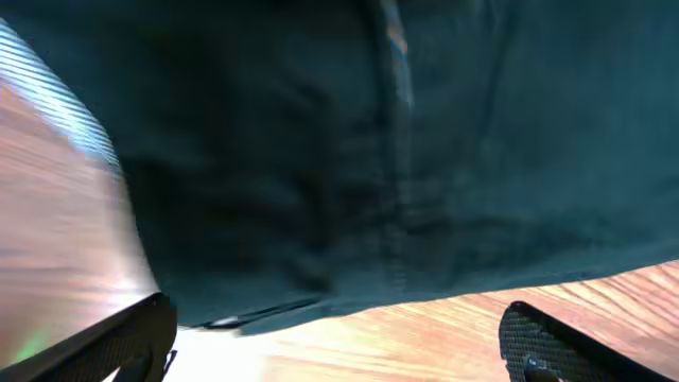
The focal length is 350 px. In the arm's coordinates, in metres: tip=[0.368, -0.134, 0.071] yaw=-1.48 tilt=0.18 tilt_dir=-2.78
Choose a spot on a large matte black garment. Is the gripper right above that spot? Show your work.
Large matte black garment: at (385, 153)
Spot straight below the gripper: (331, 161)
Offset right in the image ~ 0.026 m
Offset up in the image ~ 0.005 m
Image right, in the arm's axes = (cos(yaw), sin(yaw)) = (cos(-1.48), sin(-1.48)) = (0.091, -0.996)
Image up, in the arm's axes = (-sin(yaw), cos(yaw)) = (0.996, 0.091)
Move = offset right * image right + offset up * image up = 0.026 * (0.091, -0.996) + 0.005 * (0.996, 0.091) = (0.007, -0.025) m
Target = tip + move = (0.368, -0.134) + (0.007, -0.025) = (0.375, -0.159) m
Distance to move = sqrt(0.007**2 + (-0.025)**2) = 0.026 m
Lined up (within 0.02 m)? 0.026 >= 0.02, so no
